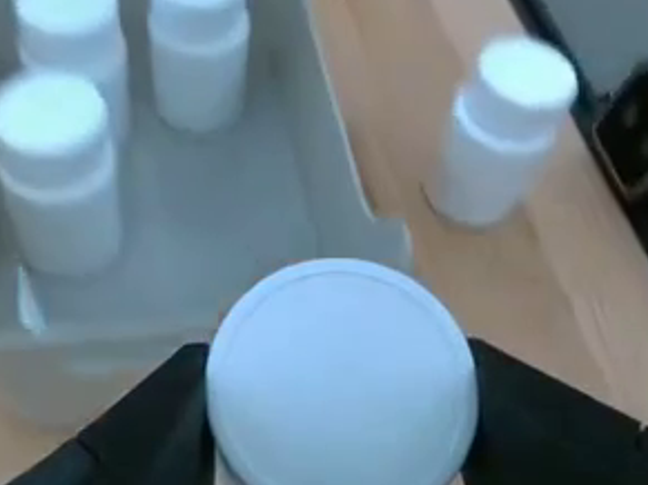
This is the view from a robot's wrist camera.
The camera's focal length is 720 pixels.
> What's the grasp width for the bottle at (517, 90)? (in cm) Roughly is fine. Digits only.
4
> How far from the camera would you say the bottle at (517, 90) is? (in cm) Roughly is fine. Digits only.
25
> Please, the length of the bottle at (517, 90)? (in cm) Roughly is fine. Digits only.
8
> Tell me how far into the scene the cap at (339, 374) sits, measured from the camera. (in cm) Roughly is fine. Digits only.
9
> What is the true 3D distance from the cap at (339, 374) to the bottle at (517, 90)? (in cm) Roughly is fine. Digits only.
19
